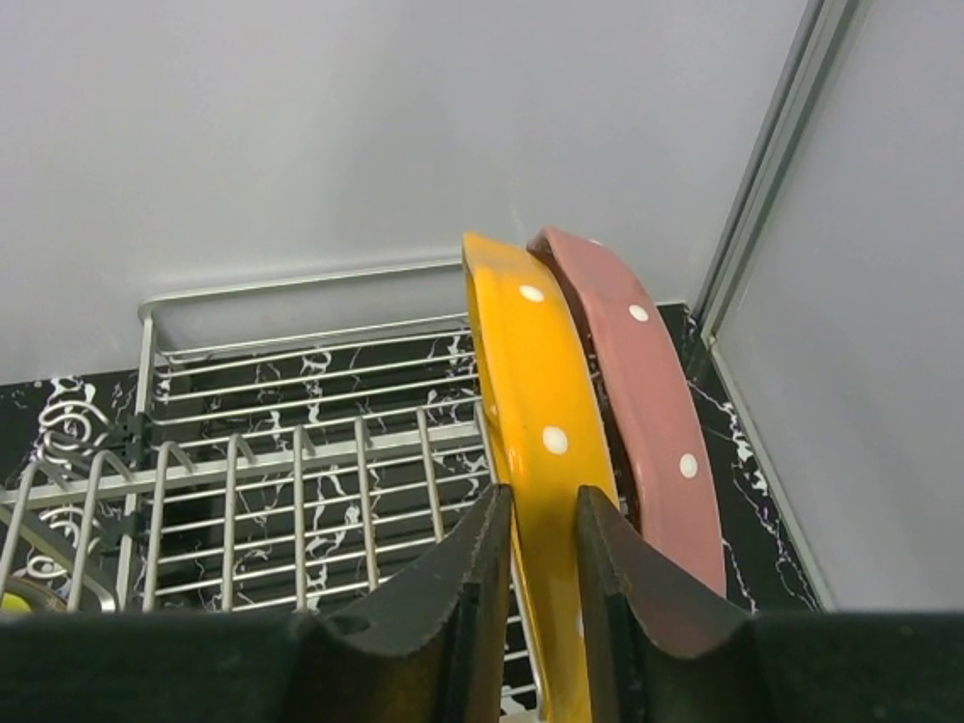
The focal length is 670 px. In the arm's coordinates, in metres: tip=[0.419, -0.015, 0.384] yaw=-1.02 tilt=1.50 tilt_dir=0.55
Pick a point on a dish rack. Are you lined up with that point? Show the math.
Dish rack: at (323, 493)
Going straight down, the gripper lands at: (541, 506)
Error right in the image ~ -0.164 m
Error up in the image ~ 0.198 m
Image right, in the arm's axes = (cos(yaw), sin(yaw)) = (cos(-1.02), sin(-1.02)) = (0.523, -0.852)
Image up, in the arm's axes = (-sin(yaw), cos(yaw)) = (0.852, 0.523)
Move = error right * image right + error up * image up = -0.164 * (0.523, -0.852) + 0.198 * (0.852, 0.523) = (0.083, 0.243) m
New position = tip + move = (0.419, -0.015) + (0.083, 0.243) = (0.502, 0.228) m
Length of the move = sqrt(0.083**2 + 0.243**2) = 0.257 m
Lined up (within 0.02 m)? 0.257 >= 0.02, so no
